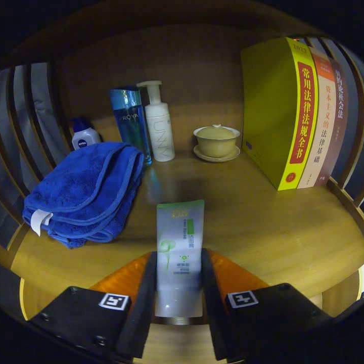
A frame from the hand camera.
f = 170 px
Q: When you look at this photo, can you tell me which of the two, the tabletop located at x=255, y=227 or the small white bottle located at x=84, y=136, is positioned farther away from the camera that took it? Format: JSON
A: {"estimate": "small white bottle"}
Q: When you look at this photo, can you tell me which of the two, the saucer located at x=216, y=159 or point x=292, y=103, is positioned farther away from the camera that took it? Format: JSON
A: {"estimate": "saucer located at x=216, y=159"}
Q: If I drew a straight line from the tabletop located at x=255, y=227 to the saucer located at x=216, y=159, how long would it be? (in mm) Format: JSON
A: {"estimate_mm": 217}
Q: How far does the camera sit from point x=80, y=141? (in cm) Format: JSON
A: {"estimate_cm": 37.3}
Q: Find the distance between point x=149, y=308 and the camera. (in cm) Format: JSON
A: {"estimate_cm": 6.0}
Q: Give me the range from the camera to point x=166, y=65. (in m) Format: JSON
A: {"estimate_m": 0.303}
